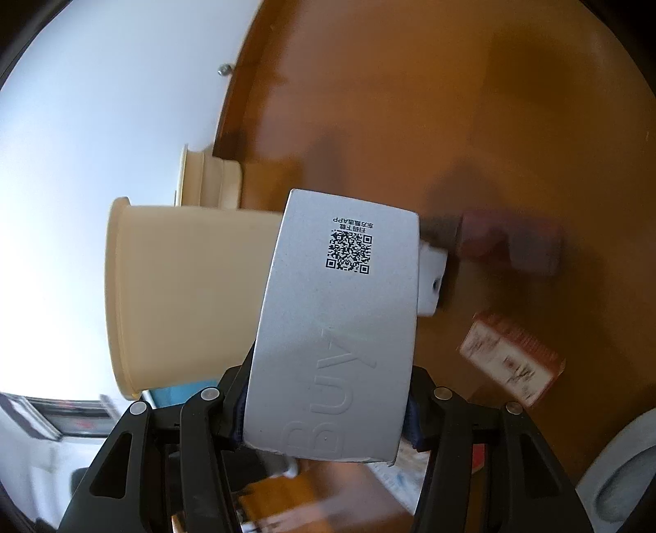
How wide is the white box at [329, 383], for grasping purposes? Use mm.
55 millimetres
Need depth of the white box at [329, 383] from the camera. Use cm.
7.8 centimetres
